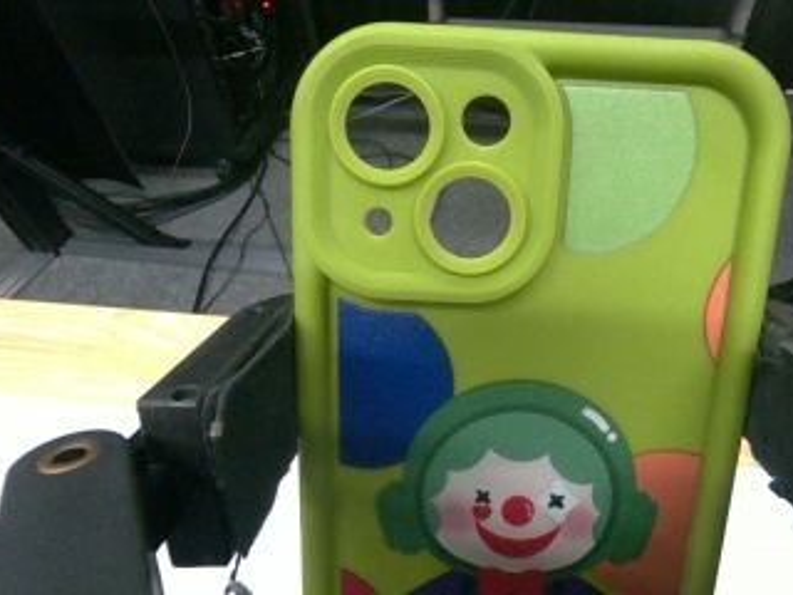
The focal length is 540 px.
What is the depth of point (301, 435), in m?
0.09
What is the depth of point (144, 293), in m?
1.30
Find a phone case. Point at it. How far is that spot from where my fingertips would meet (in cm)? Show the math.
Where the fingertips would meet: at (504, 337), depth ≈ 11.2 cm
Phone case: at (534, 308), depth ≈ 8.1 cm
Forward = object depth - fingertip depth = 8.1 - 11.2 = -3.1 cm
Right of the fingertips ≈ 0.2 cm
Down from the fingertips ≈ -0.7 cm
Total distance = √(forward² + right² + down²) = √((-3.1)² + 0.2² + (-0.7)²) = 3.2 cm
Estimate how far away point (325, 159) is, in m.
0.08
